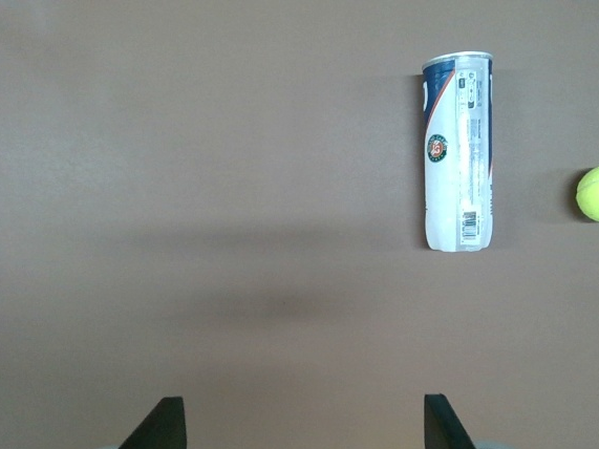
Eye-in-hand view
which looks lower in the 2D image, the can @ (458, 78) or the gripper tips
The gripper tips.
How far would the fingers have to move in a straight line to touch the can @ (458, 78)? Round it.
Approx. 0.38 m.
